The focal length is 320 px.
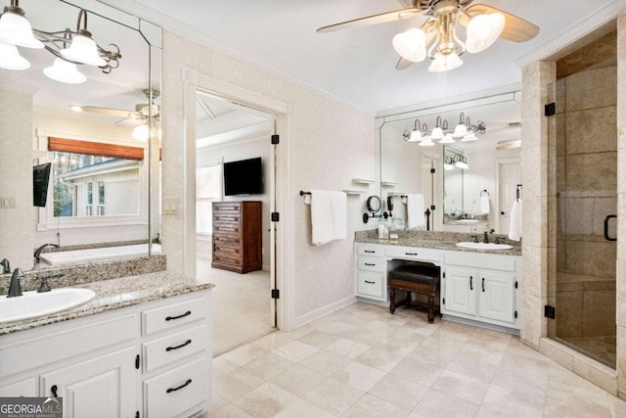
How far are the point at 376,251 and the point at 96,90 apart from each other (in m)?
3.03

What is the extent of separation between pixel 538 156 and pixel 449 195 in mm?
1238

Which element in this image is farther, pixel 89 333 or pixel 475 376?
pixel 475 376

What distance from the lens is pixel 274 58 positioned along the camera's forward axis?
107 inches

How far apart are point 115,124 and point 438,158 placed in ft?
10.9

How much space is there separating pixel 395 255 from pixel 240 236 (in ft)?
9.97

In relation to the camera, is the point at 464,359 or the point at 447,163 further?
the point at 447,163

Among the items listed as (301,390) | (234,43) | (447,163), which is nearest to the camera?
(301,390)

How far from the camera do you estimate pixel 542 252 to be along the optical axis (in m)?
2.61

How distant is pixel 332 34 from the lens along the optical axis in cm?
233

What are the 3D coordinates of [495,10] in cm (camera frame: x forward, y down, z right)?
(153, -95, 87)

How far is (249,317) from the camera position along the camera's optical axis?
3.45m

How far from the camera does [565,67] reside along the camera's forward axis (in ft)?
8.68

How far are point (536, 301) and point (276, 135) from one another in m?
2.69

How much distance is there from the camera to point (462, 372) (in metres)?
2.30

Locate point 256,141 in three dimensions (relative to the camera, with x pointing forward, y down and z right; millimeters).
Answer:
(6008, -1267, -1056)

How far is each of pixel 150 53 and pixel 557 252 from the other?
340 centimetres

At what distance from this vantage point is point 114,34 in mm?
1925

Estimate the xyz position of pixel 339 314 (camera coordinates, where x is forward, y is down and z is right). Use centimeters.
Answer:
(351, 116, 29)

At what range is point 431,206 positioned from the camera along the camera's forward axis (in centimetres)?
394

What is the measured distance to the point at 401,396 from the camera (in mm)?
2010

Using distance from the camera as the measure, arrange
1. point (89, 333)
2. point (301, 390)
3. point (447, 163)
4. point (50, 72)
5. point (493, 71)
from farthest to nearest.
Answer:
point (447, 163)
point (493, 71)
point (301, 390)
point (50, 72)
point (89, 333)

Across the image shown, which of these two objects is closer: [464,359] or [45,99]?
[45,99]
